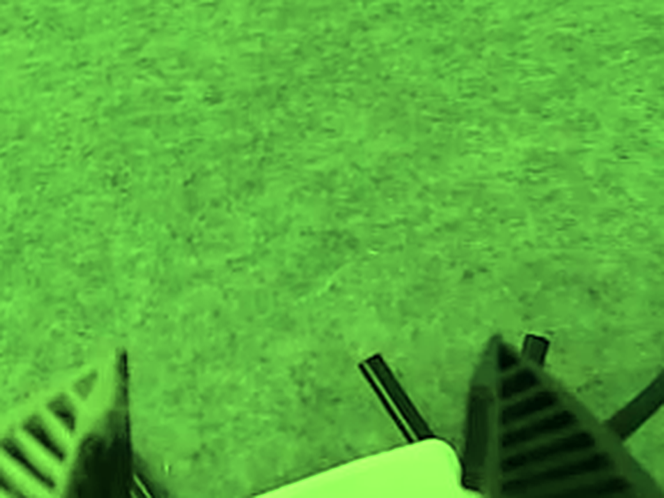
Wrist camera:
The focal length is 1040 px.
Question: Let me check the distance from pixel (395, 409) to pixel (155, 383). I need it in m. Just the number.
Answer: 0.063

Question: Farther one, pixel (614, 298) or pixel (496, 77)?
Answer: pixel (496, 77)

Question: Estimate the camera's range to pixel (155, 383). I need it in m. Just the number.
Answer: 0.251

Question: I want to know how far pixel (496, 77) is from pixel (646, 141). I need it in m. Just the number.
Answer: 0.047

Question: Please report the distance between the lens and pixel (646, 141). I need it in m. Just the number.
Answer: 0.284

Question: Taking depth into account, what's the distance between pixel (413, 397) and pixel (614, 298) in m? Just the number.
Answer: 0.054

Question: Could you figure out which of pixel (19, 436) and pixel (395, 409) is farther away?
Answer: pixel (395, 409)

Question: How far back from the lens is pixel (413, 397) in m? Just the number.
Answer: 0.242

